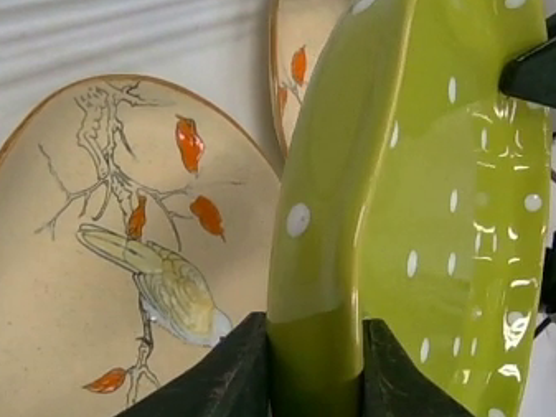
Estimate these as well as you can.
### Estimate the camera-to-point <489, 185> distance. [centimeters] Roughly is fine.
It's about 24 cm away.

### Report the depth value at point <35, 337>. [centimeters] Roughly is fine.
Its depth is about 27 cm.

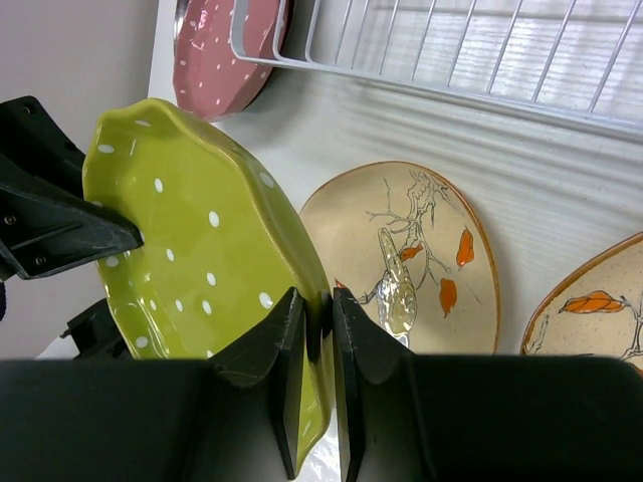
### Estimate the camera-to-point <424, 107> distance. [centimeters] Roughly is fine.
It's about 31 cm away.

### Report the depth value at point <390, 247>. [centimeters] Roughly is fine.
Its depth is about 32 cm.

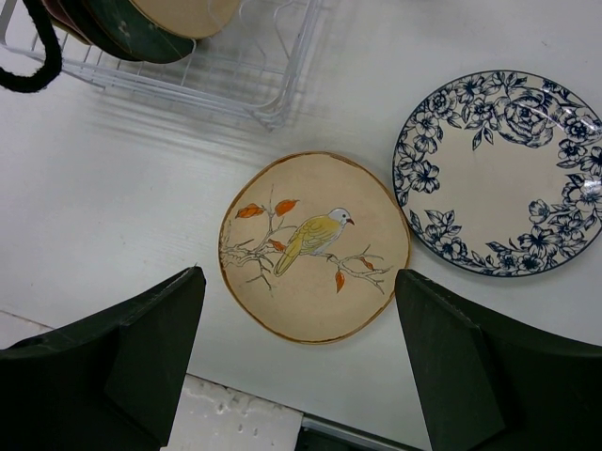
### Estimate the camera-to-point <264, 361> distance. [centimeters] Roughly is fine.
It's about 40 cm away.

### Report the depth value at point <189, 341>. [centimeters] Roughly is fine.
Its depth is about 13 cm.

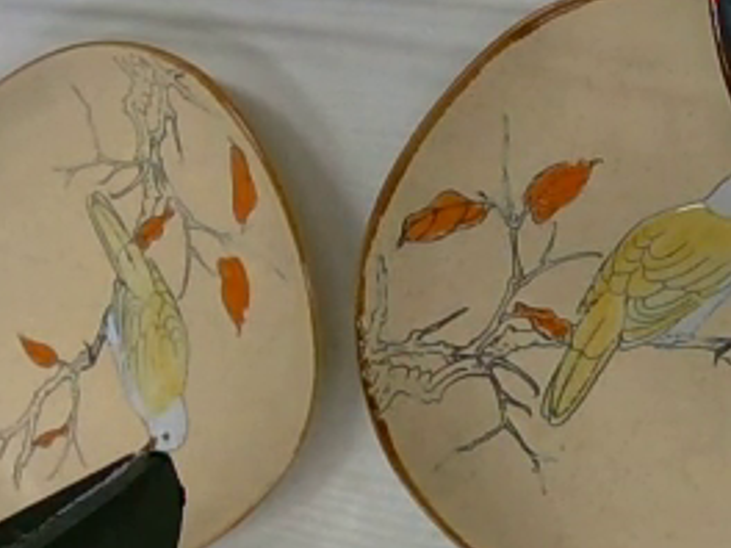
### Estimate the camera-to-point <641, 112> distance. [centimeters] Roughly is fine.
It's about 34 cm away.

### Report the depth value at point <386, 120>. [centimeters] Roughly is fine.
Its depth is about 39 cm.

